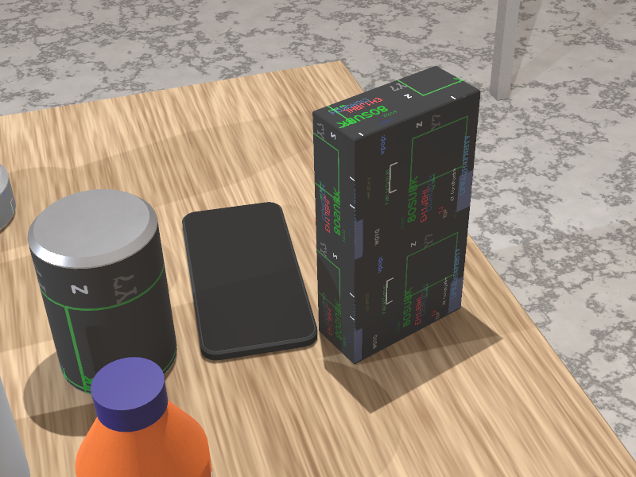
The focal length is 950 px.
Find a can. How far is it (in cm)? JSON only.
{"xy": [102, 282], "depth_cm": 52.7}
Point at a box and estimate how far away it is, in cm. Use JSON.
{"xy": [393, 208], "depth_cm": 54.9}
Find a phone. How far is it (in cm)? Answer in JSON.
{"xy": [246, 282], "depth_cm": 65.8}
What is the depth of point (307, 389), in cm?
58.8
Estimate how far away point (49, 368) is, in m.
0.607
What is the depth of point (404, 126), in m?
0.519
